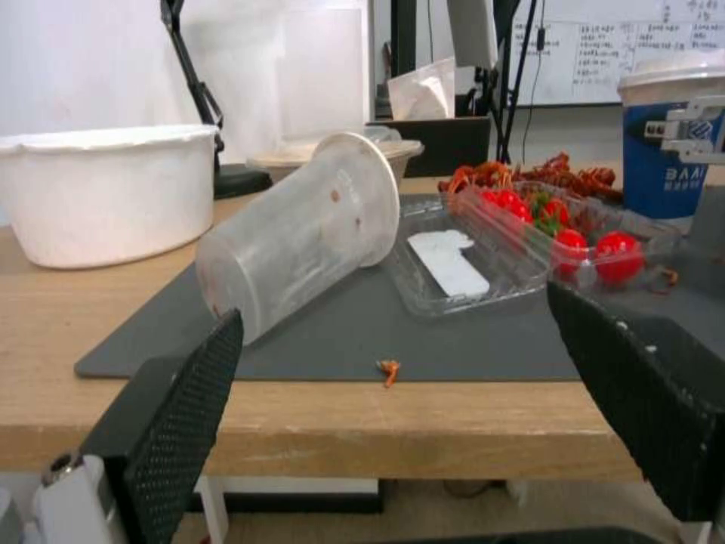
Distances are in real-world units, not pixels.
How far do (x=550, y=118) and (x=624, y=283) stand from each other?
9.012 ft

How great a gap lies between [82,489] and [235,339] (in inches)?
2.06

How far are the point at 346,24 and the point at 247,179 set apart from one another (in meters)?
0.28

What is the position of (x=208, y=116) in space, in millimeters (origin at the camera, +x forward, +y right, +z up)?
(633, -264, 205)

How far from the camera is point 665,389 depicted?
0.07m

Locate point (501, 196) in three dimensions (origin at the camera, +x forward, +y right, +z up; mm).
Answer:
(406, 154, 65)

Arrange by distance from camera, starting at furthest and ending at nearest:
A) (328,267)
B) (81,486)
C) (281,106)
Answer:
(281,106), (328,267), (81,486)

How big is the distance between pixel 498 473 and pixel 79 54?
0.96 m

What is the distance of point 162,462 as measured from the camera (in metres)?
0.07

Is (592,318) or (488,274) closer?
(592,318)

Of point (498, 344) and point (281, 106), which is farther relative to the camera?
point (281, 106)

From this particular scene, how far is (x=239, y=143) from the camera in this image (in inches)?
30.92

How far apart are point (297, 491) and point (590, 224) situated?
996mm

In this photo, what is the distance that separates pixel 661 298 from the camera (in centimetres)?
25.8

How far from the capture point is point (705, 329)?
8.74 inches

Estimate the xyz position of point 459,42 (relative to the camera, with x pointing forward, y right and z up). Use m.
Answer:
(1.482, 0.395, 0.705)

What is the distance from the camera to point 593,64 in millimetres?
2328

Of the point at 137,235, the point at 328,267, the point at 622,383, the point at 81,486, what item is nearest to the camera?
the point at 81,486

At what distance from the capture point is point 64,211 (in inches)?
12.95

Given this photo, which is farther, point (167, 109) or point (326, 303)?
point (167, 109)

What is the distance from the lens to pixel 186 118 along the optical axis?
2.543ft

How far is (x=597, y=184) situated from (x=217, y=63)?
703 millimetres

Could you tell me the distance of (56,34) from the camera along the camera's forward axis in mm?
738
